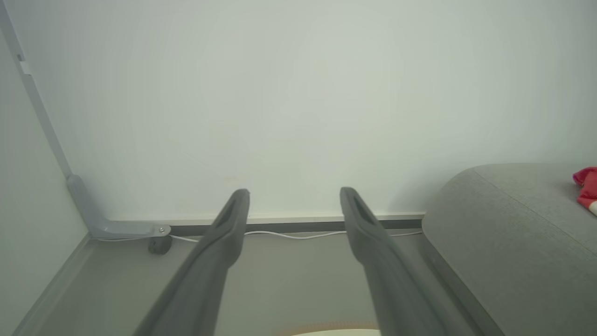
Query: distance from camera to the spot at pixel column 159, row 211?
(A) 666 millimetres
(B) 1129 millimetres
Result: A
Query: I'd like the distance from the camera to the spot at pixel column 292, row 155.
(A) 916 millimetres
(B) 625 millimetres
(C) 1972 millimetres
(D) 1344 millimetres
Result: B
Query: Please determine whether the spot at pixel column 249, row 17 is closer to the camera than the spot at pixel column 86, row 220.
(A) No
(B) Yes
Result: B
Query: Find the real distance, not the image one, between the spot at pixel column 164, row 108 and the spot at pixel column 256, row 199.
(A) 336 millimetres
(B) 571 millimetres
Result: A
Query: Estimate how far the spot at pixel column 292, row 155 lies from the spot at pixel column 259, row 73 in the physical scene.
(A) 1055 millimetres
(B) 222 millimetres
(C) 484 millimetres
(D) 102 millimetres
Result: B
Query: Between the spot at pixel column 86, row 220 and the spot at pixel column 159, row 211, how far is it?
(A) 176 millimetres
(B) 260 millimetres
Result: A
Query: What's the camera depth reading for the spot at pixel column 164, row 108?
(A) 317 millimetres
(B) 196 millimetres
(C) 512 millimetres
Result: C
